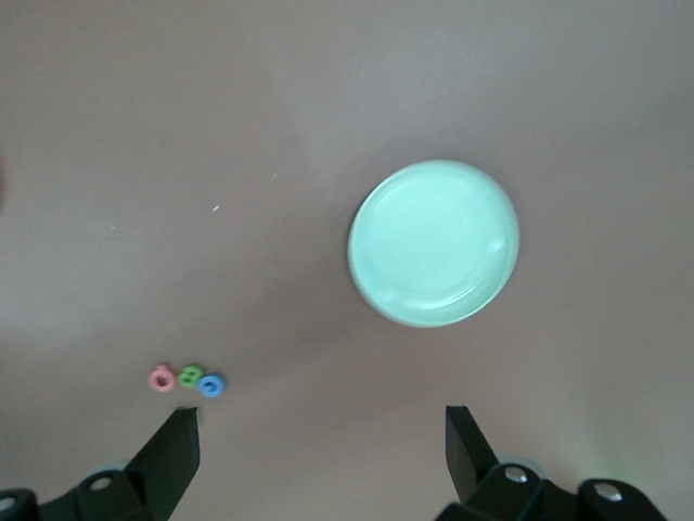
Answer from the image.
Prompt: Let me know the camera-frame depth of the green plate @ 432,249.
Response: Looks like 52.1cm.

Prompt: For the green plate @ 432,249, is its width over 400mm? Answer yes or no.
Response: No.

